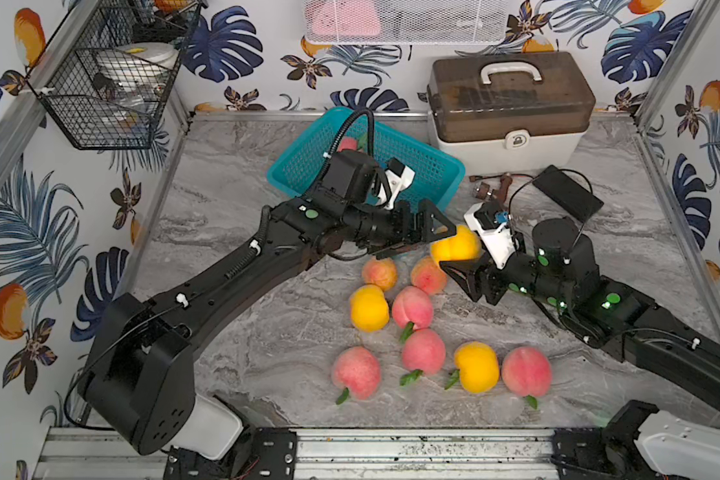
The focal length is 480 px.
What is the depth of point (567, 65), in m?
1.044
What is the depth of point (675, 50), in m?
1.094
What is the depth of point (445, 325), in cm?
90.2
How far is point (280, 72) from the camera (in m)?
1.181
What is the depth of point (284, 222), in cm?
58.9
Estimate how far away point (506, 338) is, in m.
0.888
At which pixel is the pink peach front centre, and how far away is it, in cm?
(423, 350), 80.6 cm
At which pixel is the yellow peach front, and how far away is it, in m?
(478, 365), 0.802 m
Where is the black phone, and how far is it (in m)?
(581, 204), 1.060 m
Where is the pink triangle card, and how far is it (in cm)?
(344, 21), 90.4 cm
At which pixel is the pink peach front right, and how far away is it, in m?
(528, 373), 0.780 m
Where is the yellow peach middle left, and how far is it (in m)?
(370, 310), 0.858 m
